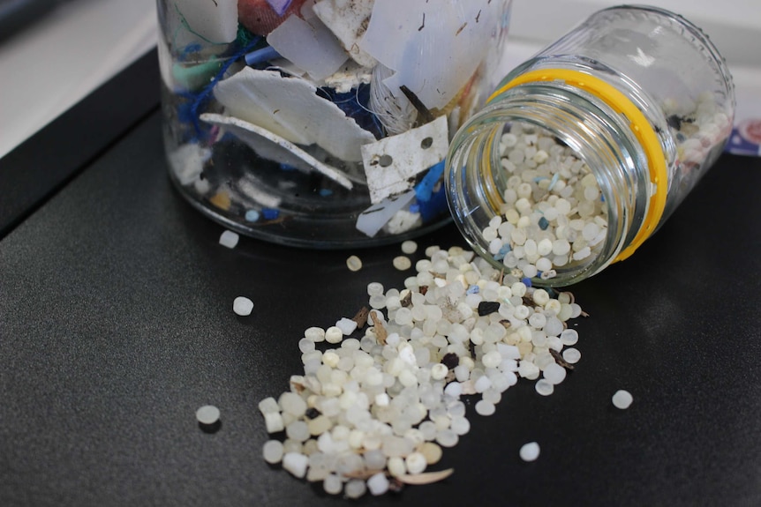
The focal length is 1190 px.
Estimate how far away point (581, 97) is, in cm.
27.9
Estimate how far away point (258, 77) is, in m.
0.280
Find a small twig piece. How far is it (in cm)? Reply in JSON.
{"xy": [425, 477], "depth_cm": 25.5}
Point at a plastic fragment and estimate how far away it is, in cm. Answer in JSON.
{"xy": [291, 111], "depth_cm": 28.4}
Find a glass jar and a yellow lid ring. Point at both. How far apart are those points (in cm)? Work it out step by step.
Glass jar: pixel (591, 144), depth: about 27.5 cm
Yellow lid ring: pixel (635, 127), depth: about 27.9 cm
Offset across the image: about 1.2 cm
Depth offset = 27.9 - 27.5 = 0.4 cm
Distance = sqrt(offset across the image^2 + depth offset^2) = sqrt(1.2^2 + 0.4^2) = 1.3 cm
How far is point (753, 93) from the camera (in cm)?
38.3
